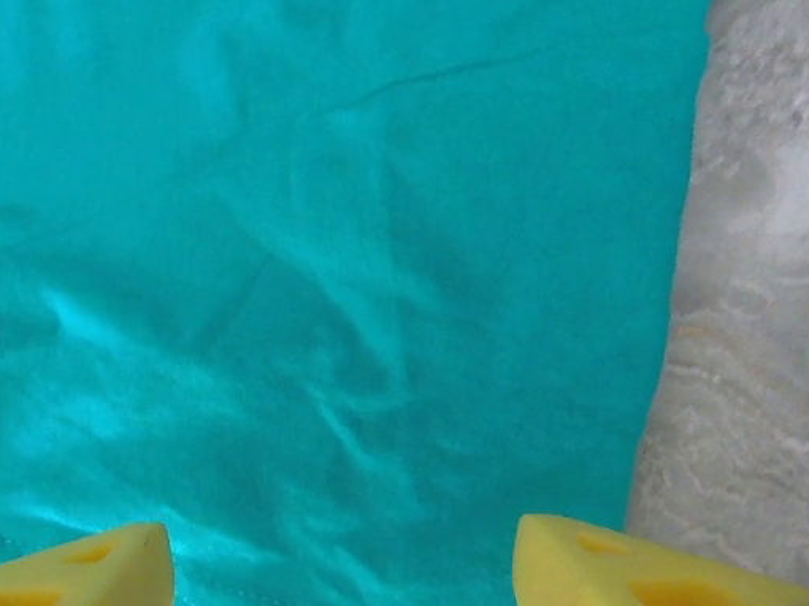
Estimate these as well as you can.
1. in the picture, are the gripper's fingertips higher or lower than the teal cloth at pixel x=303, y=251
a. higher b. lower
b.
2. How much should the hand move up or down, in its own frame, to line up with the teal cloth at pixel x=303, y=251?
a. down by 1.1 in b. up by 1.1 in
b.
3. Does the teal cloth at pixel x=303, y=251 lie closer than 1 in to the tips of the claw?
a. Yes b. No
b.
